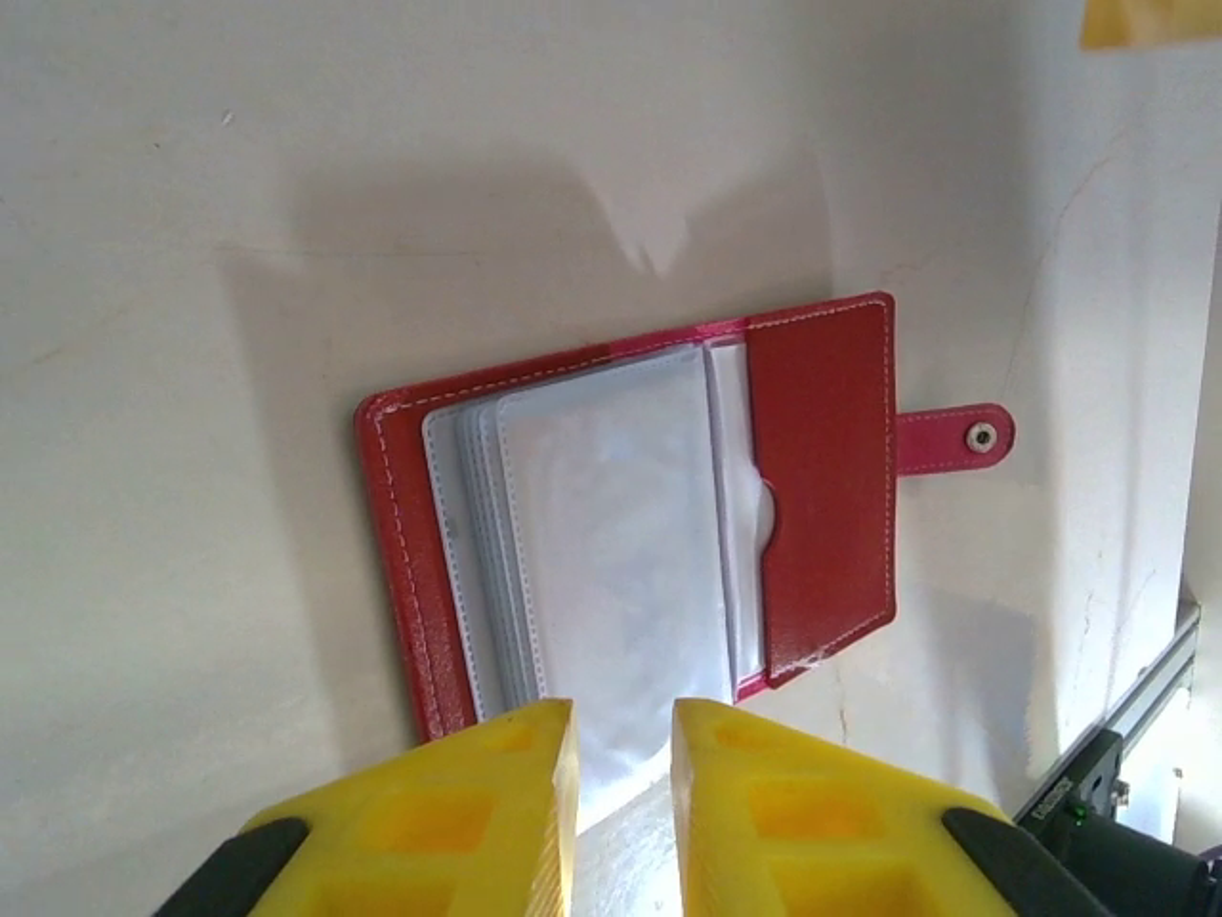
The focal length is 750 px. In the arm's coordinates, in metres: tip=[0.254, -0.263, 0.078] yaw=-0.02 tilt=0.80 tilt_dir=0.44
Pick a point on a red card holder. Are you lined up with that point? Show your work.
Red card holder: pixel (833, 447)
Spot straight below the gripper: (417, 627)
Error right in the image ≈ 0.125 m
Error up in the image ≈ 0.021 m
Image right, in the arm's axes = (cos(yaw), sin(yaw)) = (cos(-0.02), sin(-0.02)) = (1.000, -0.020)
Image up, in the arm's axes = (-sin(yaw), cos(yaw)) = (0.020, 1.000)
Move = error right × image right + error up × image up = 0.125 × (1.000, -0.020) + 0.021 × (0.020, 1.000) = (0.125, 0.019) m
Goal = tip + move = (0.254, -0.263) + (0.125, 0.019) = (0.379, -0.244) m
Distance to move = √(0.125² + 0.019²) = 0.126 m
Lined up (within 0.02 m)? 0.126 ≥ 0.02, so no
